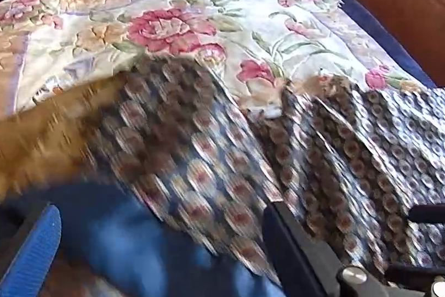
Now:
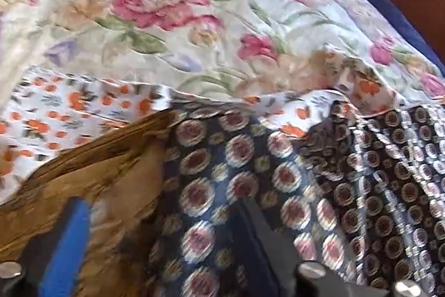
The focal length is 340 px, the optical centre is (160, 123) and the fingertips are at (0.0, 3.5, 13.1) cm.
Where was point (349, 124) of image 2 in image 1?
[296, 95]
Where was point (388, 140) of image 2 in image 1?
[335, 111]
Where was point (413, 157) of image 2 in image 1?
[360, 125]
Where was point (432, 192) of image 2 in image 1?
[378, 153]
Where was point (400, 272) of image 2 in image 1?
[341, 217]
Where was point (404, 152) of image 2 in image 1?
[350, 120]
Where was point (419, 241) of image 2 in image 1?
[361, 189]
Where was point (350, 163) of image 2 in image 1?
[289, 116]
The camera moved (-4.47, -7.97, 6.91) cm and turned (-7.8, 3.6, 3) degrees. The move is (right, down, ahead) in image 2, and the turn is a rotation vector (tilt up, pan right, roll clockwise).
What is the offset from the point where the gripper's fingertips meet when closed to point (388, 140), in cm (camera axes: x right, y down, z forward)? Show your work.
Match in image 1: (335, 111)
Lens distortion: too large to triangulate
Depth by eye ≈ 25.4 cm
Right of the camera ≈ 20.4 cm
Down from the camera ≈ 1.6 cm
Offset = (right, down, depth) - fingertips = (20.4, 1.6, 25.4) - (0.0, 3.5, 13.1) = (20.4, -1.9, 12.3) cm
Between the fingers? no
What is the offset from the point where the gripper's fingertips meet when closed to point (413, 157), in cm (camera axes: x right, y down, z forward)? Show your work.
Match in image 1: (360, 125)
Lens distortion: too large to triangulate
Depth by eye ≈ 23.9 cm
Right of the camera ≈ 22.5 cm
Down from the camera ≈ 3.1 cm
Offset = (right, down, depth) - fingertips = (22.5, 3.1, 23.9) - (0.0, 3.5, 13.1) = (22.5, -0.4, 10.8) cm
Between the fingers? no
